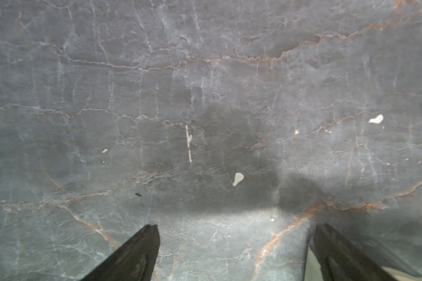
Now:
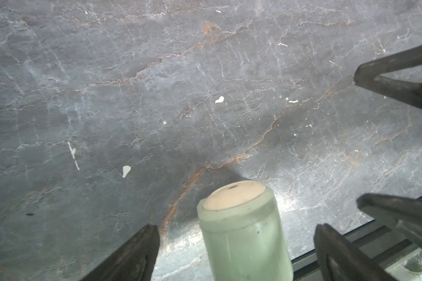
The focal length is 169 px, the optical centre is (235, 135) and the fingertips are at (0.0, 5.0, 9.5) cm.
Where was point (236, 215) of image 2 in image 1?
out of view
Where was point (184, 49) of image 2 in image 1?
[355, 28]
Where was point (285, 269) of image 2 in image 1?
out of view
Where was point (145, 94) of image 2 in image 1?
[285, 86]
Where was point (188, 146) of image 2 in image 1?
[315, 170]
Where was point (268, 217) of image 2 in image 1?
out of view
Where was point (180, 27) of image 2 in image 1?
out of view
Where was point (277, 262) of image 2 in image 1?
out of view
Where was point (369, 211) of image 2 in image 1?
out of view
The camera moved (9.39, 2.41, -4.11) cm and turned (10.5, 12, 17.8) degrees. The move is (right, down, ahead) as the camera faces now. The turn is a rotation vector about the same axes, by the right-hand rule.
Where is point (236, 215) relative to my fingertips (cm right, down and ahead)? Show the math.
In image 1: out of view, so can't triangulate
Depth by eye: about 9.8 cm
Right of the camera: about 0.1 cm
Down from the camera: about 4.4 cm
From the fingertips = (right, down, depth) - fingertips = (0.1, 4.4, 9.8) - (0.0, 5.0, 9.5) = (0.1, -0.6, 0.3) cm
If I closed now, would that point be between the fingertips? maybe
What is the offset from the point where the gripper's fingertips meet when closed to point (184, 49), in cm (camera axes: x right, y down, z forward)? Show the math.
In image 1: (355, 28)
Lens distortion: small
Without the rotation = (355, 28) rotated by (-10.5, -12, -17.8) degrees = (274, 54)
Shift in x = 274 - 184 = 90 px
Pixels from centre = 274 - 235 = 39 px
Depth = (focal length * move right - pixels from centre * move ahead) / shift = (169 * 9.39 - 39 * (-4.11)) / 90 = (1586.91 - (-160.29)) / 90 = 1747.2 / 90 = 19.4 cm
Right of the camera: about -5.8 cm
Down from the camera: about -9.4 cm
From the fingertips = (right, down, depth) - fingertips = (-5.8, -9.4, 19.4) - (0.0, 5.0, 9.5) = (-5.8, -14.4, 9.9) cm
If I closed now, would that point be between the fingertips? no
